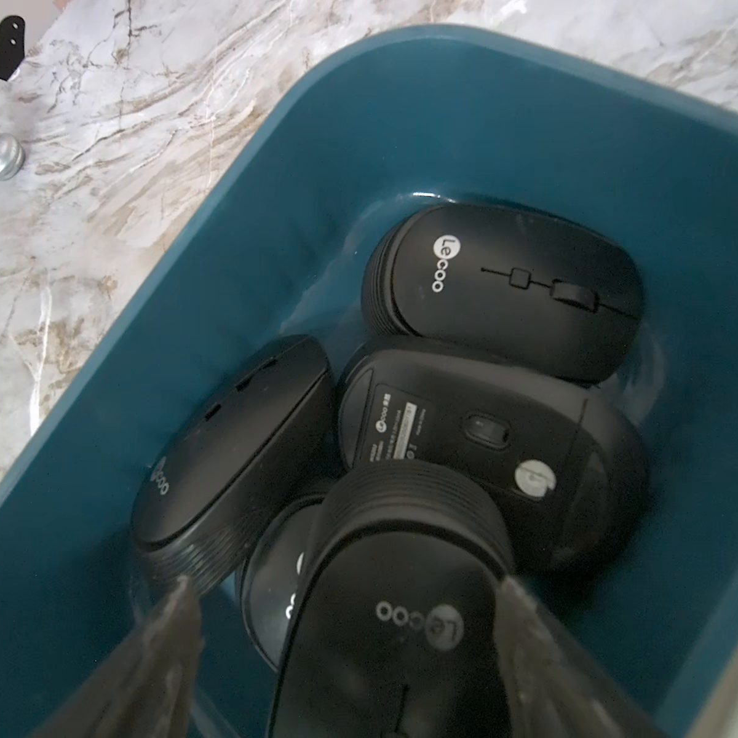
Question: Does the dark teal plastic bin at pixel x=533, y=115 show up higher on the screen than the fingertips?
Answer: yes

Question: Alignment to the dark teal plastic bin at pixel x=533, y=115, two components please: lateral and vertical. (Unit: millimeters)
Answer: right by 56; up by 96

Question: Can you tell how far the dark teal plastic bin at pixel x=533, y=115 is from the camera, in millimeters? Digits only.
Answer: 127

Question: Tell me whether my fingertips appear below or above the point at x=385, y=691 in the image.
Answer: above

